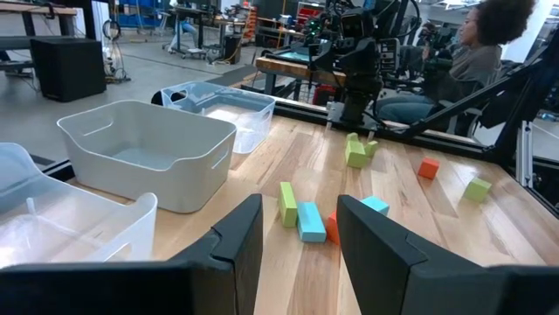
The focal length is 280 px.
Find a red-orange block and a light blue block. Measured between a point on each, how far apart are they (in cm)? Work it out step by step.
Red-orange block: pixel (430, 164), depth ≈ 54.2 cm
Light blue block: pixel (309, 220), depth ≈ 35.2 cm
Gap in the image plane ≈ 25.9 cm
Depth gap = 54.2 − 35.2 = 19.0 cm
Total distance = √(gap in the image plane² + depth gap²) = √(25.9² + 19.0²) = 32.1 cm
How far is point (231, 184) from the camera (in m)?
0.425
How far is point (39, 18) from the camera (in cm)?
338.9
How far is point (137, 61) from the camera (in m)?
4.775
